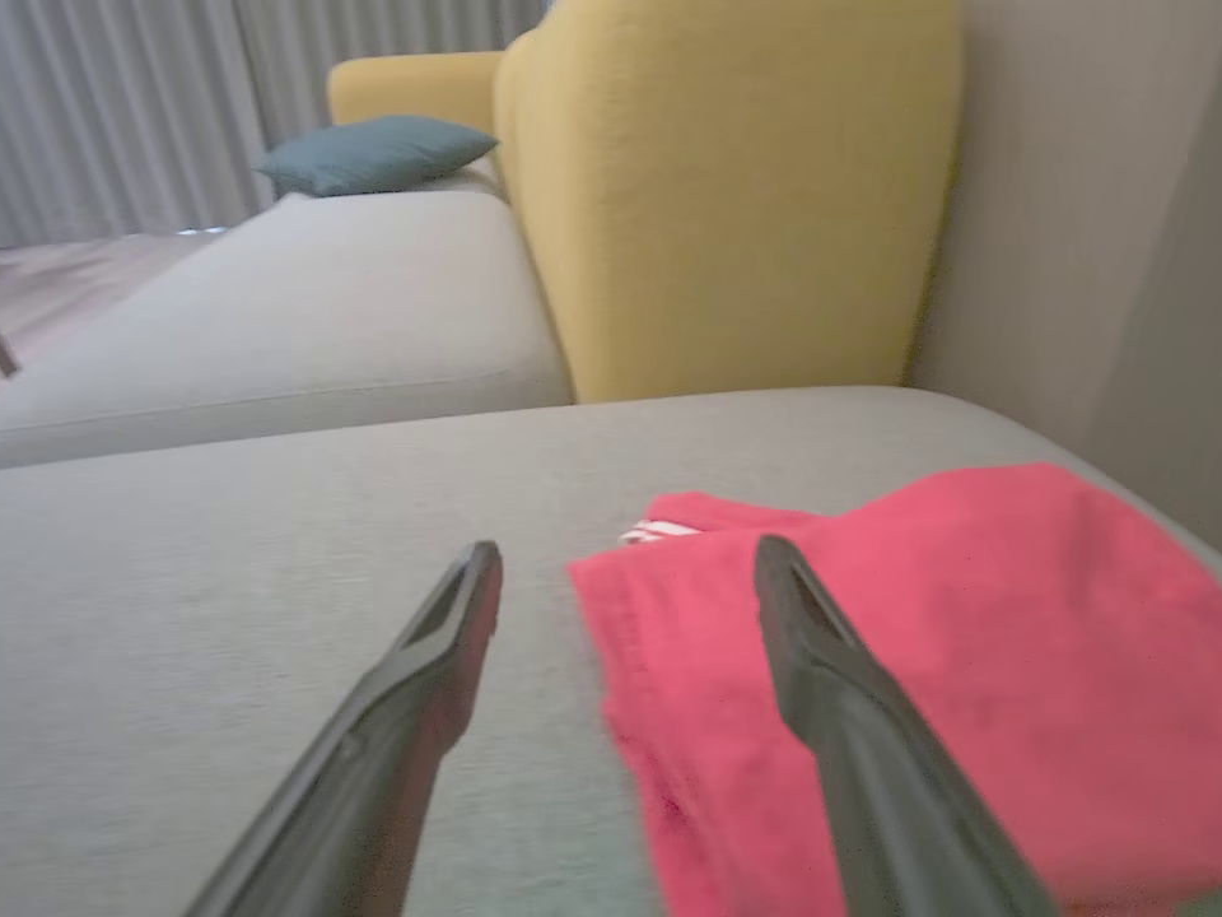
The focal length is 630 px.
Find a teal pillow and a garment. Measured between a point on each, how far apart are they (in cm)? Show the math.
Teal pillow: at (382, 154), depth ≈ 145.3 cm
Garment: at (1174, 772), depth ≈ 15.5 cm
Offset in the image plane ≈ 113.8 cm
Depth offset = 145.3 - 15.5 = 129.8 cm
Total distance = sqrt(offset in the image plane^2 + depth offset^2) = sqrt(113.8^2 + 129.8^2) = 172.6 cm
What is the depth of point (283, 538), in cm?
28.3
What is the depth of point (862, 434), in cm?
37.7
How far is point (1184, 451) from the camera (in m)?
0.437
